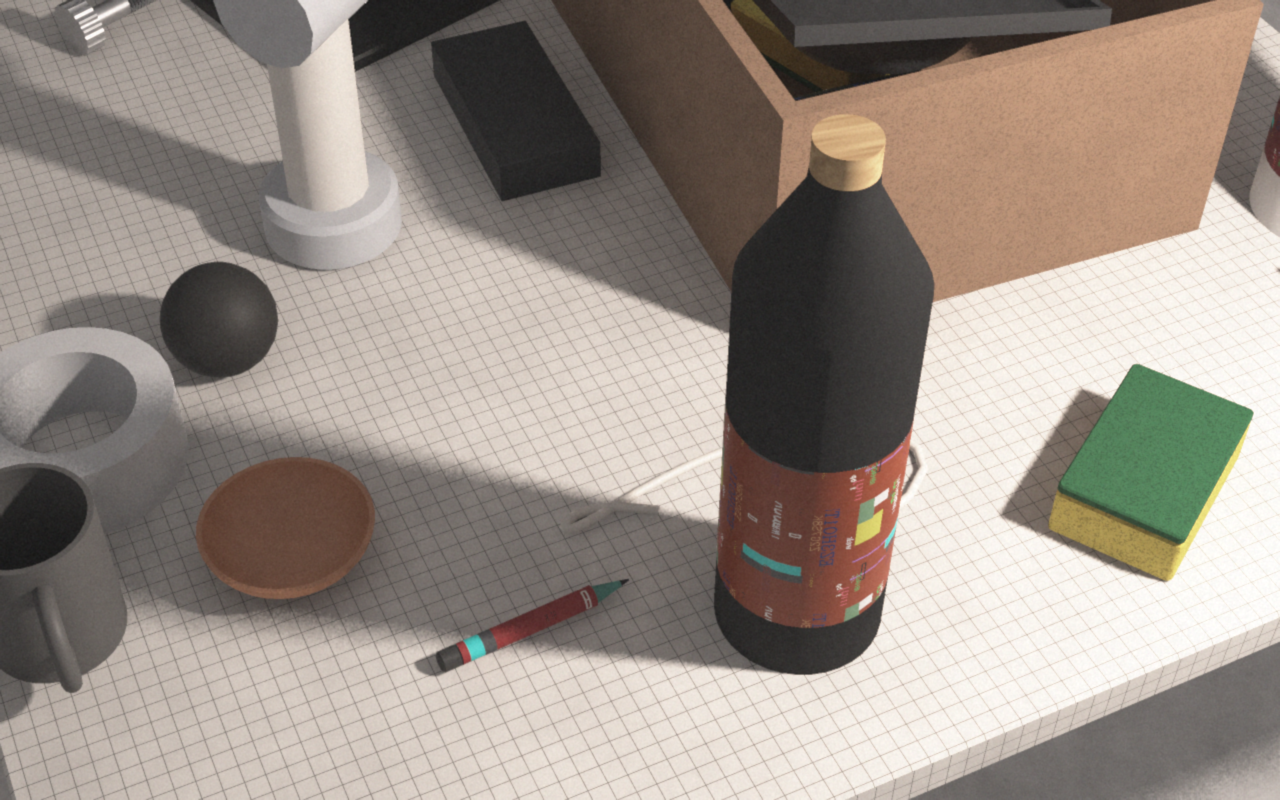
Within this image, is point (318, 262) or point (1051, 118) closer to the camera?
point (1051, 118)

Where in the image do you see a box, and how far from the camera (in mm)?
(516, 110), 1236 mm

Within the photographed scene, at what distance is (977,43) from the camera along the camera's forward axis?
4.382 feet

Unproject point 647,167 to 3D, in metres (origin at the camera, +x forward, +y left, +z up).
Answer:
(1.243, -0.005, 0.152)

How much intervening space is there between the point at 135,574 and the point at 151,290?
222mm

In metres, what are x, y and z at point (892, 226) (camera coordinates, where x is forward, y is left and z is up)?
(0.792, -0.105, 0.072)

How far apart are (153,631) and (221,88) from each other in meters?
0.461

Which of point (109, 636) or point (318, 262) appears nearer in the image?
point (109, 636)

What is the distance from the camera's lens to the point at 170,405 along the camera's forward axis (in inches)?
40.41

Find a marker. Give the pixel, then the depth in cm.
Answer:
(524,625), 97.2 cm

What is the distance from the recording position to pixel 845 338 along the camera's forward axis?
0.795 m

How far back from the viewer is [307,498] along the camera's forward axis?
103.5 cm

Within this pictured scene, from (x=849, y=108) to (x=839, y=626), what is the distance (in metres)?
0.279

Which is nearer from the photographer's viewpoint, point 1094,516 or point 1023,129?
point 1094,516

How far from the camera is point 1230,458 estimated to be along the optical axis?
40.32 inches

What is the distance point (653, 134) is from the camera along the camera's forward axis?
4.023 ft

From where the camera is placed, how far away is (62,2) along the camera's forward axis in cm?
130.7

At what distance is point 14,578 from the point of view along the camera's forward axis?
0.897 meters
